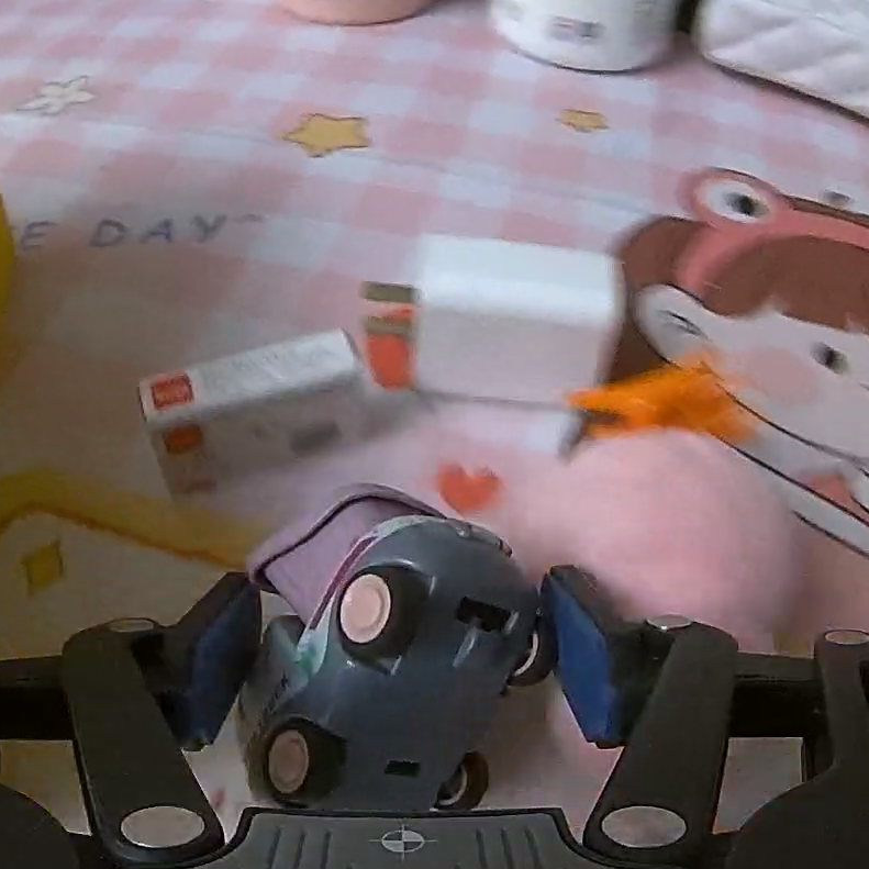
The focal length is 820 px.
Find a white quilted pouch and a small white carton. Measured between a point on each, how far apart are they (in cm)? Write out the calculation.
White quilted pouch: at (816, 32), depth ≈ 33.5 cm
Small white carton: at (255, 407), depth ≈ 19.8 cm
Difference in the image plane ≈ 29.4 cm
Depth difference = 33.5 − 19.8 = 13.7 cm
Straight-line distance = √(difference in the image plane² + depth difference²) = √(29.4² + 13.7²) = 32.4 cm
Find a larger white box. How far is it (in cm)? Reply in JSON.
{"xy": [513, 318], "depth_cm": 20.6}
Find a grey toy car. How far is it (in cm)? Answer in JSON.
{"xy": [391, 676], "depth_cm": 12.0}
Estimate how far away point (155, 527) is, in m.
0.204
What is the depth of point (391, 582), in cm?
12.2
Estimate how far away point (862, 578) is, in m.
0.197
